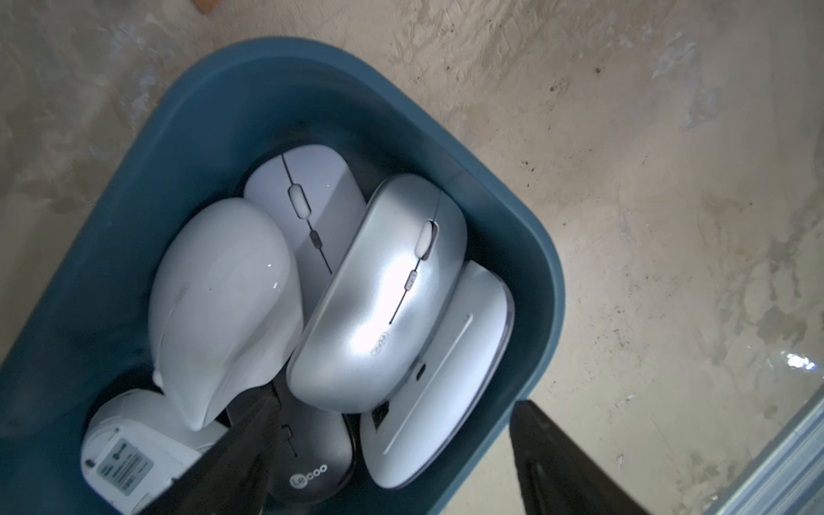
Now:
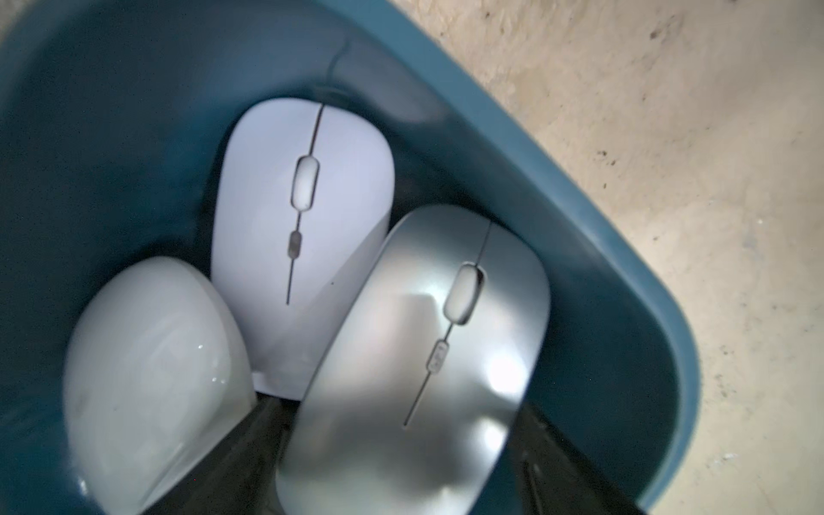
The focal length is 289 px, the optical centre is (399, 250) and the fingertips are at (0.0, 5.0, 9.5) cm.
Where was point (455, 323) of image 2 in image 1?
[421, 259]
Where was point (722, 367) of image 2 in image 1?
[617, 322]
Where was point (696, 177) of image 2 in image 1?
[586, 182]
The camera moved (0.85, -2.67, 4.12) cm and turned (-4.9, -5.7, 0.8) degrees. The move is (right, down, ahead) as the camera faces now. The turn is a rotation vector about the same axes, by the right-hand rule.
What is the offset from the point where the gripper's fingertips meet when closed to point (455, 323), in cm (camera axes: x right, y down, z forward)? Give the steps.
Same point in image 1: (421, 259)
Lens distortion: small
Without the rotation = (421, 259) rotated by (4.9, 5.7, -0.8) degrees = (450, 234)
Parallax in y = 234 - 323 = -89 px
Pixels from centre = 234 - 250 = -16 px
Depth = (focal length * move down - pixels from centre * move ahead) / parallax = (289 * (-2.67) - (-16) * 4.12) / (-89) = (-771.63 - (-65.92)) / (-89) = -705.71 / (-89) = 7.9 cm
Right of the camera = (x - centre x) * depth / focal length = (455 - 399) * 7.9 / 289 = 1.5 cm
Down from the camera = (y - centre y) * depth / focal length = (323 - 250) * 7.9 / 289 = 2.0 cm
From the fingertips = (right, down, depth) - fingertips = (1.5, 2.0, 7.9) - (0.0, 5.0, 9.5) = (1.5, -3.0, -1.6) cm
Would closing now pinch that exact spot? no
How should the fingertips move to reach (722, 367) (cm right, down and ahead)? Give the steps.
Same point in image 1: (617, 322)
Lens distortion: small
Without the rotation = (617, 322) rotated by (4.9, 5.7, -0.8) degrees = (662, 298)
Parallax in y = 298 - 367 = -69 px
Pixels from centre = 298 - 250 = 48 px
Depth = (focal length * move down - pixels from centre * move ahead) / parallax = (289 * (-2.67) - 48 * 4.12) / (-69) = (-771.63 - 197.76) / (-69) = -969.39 / (-69) = 14.0 cm
Right of the camera ≈ 15.7 cm
Down from the camera ≈ 5.4 cm
From the fingertips = (right, down, depth) - fingertips = (15.7, 5.4, 14.0) - (0.0, 5.0, 9.5) = (15.7, 0.4, 4.5) cm
Would closing now pinch that exact spot? no
